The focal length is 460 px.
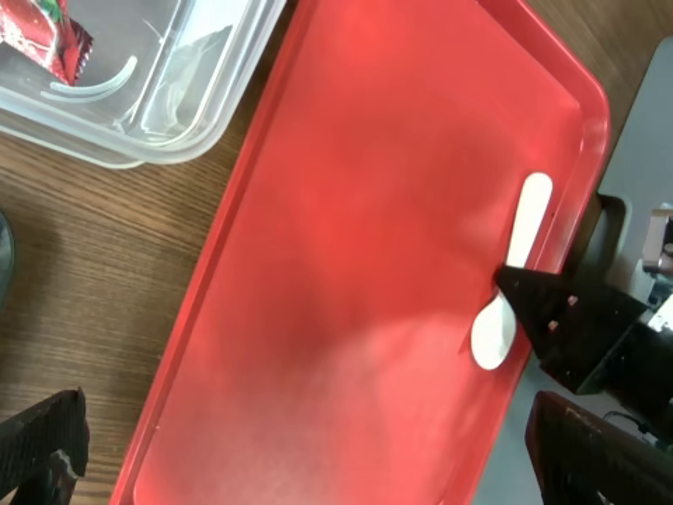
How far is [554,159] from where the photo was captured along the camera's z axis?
383 mm

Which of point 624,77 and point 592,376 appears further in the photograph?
point 624,77

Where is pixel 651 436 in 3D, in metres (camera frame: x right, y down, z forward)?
(0.196, 0.115, 0.292)

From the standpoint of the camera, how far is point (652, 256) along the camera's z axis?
29.8 cm

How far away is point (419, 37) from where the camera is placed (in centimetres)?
28.9

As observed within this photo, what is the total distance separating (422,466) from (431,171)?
0.235m

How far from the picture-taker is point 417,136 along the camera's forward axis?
30.3 centimetres

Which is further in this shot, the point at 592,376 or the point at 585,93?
the point at 585,93

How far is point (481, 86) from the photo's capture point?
325 mm

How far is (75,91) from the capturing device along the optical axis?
0.628 ft

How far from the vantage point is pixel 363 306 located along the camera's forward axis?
0.306 metres

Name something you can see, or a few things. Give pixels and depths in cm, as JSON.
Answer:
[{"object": "red-and-white wrapper", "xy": [16, 21], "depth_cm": 15.3}]

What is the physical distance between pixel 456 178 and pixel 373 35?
115mm

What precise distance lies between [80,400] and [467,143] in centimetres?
29.9

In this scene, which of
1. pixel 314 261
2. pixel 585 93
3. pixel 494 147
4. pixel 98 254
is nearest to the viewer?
pixel 98 254

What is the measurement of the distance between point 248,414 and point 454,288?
177 mm

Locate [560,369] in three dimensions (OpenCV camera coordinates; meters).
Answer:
(0.148, 0.078, 0.308)

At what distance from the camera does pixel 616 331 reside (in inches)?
11.41
